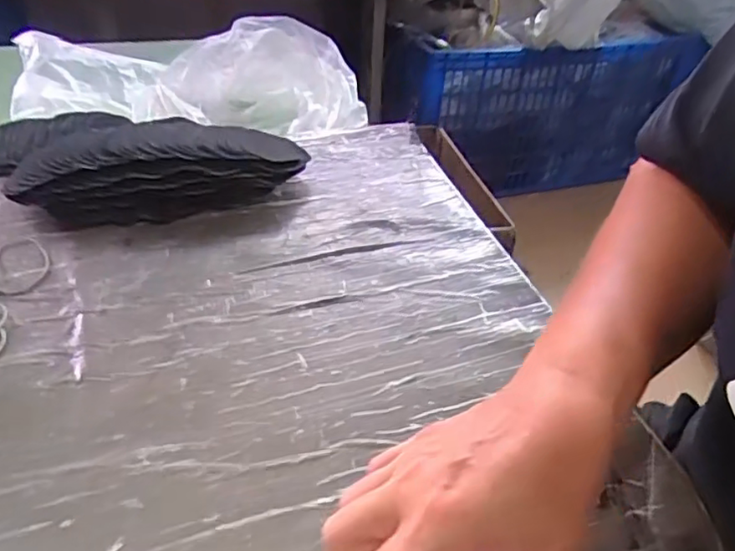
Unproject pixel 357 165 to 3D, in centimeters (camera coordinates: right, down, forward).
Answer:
(-1.0, -10.6, 59.2)

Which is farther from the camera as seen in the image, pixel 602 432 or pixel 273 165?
pixel 273 165

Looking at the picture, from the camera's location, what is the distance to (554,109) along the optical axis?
6.722 feet

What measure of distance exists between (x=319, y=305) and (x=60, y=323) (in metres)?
0.17

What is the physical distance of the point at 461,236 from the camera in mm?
510

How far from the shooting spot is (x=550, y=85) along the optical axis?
1988 mm

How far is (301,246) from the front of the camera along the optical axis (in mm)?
487

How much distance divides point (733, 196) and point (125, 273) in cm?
39.4

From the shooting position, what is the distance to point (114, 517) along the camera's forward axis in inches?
12.23

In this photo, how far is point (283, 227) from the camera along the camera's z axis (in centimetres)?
50.8

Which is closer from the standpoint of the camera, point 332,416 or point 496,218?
point 332,416

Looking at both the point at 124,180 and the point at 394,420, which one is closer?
the point at 394,420

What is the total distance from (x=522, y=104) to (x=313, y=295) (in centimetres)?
174.9

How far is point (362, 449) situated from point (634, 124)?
84.22 inches

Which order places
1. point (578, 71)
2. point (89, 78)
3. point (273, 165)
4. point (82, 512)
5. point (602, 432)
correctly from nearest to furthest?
point (602, 432) < point (82, 512) < point (273, 165) < point (89, 78) < point (578, 71)

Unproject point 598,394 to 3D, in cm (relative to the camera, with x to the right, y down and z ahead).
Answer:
(9.8, 5.1, 25.7)

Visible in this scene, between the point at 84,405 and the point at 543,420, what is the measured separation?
0.861 feet

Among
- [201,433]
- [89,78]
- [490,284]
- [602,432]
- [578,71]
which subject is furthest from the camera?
[578,71]

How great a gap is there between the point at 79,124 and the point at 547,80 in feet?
5.69

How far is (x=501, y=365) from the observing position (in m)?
0.39

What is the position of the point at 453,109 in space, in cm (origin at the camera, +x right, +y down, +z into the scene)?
(27.8, -53.6, 195.3)

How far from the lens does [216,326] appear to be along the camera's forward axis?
41.8cm

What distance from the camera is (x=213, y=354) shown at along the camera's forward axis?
1.310ft
